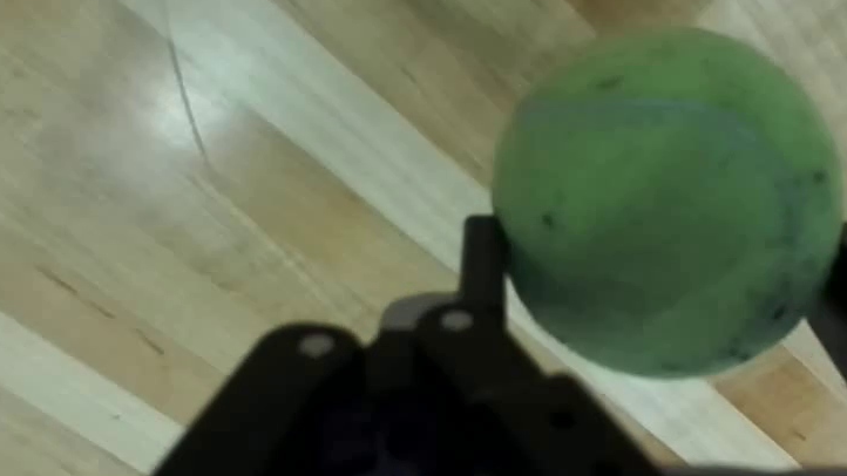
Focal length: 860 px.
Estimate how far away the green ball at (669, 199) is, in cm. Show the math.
Real size ≈ 6.3 cm
Edges: (626, 34), (716, 373)
Size in pixels = √((716 − 626)² + (373 − 34)²) = 351 px
Distance from the camera = focal length × real size / size in pixels = 860 × 6.3 / 351 = 15.4 cm
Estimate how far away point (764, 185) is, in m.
0.140
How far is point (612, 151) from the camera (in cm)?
14.3
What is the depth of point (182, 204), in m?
0.238
